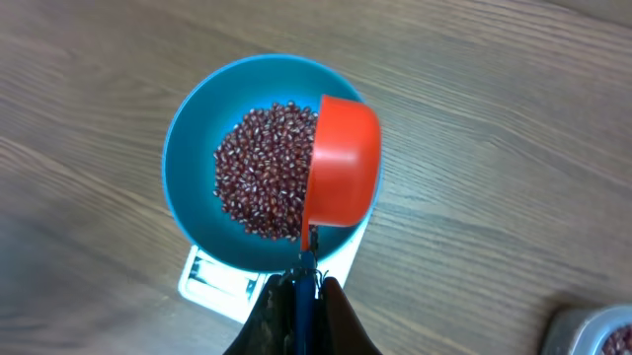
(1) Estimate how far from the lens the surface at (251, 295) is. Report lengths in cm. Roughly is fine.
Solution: Roughly 31 centimeters.
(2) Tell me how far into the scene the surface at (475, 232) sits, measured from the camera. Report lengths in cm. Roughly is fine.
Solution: 32 centimeters from the camera.
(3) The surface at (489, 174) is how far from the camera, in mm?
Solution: It's about 326 millimeters away.
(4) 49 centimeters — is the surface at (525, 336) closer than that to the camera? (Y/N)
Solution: Y.
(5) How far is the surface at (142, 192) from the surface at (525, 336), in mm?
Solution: It's about 419 millimeters.
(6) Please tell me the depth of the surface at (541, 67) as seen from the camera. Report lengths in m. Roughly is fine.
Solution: The camera is 0.33 meters from the surface at (541, 67).
